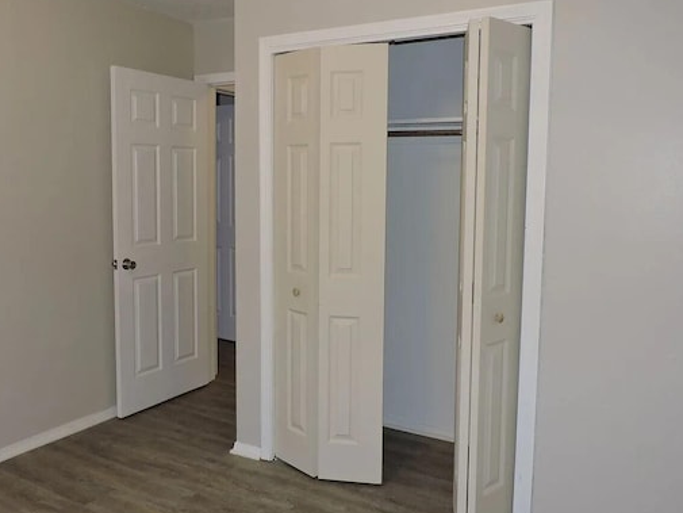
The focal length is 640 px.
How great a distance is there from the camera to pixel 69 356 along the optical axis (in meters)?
3.60

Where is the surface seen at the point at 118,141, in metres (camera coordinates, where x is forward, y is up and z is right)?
(3.61, 0.66, -1.28)

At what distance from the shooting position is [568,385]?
2610 millimetres

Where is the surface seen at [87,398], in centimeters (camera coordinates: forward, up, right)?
(373, -83, -149)

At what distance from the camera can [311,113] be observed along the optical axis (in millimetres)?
2927

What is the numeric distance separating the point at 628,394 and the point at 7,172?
9.82ft

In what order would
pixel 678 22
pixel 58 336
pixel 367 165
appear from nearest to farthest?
1. pixel 678 22
2. pixel 367 165
3. pixel 58 336

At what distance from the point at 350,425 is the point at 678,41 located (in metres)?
2.08

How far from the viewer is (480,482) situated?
102 inches

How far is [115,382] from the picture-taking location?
154 inches

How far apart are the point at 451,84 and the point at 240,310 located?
165cm

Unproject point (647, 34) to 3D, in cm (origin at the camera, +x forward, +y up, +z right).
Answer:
(237, 80, 110)

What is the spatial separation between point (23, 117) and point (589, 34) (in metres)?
2.68

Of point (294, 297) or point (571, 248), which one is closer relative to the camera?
point (571, 248)

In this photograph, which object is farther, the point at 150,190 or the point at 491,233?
the point at 150,190

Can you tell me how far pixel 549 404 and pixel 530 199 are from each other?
0.82 metres

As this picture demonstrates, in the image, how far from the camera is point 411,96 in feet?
11.7

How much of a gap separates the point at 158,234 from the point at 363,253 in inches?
61.7

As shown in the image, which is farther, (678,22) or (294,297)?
(294,297)

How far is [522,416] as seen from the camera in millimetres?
2677

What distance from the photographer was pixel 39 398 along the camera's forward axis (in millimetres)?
3432

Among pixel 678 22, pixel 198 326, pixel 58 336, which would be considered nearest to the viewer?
pixel 678 22

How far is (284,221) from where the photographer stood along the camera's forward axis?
3.14 meters
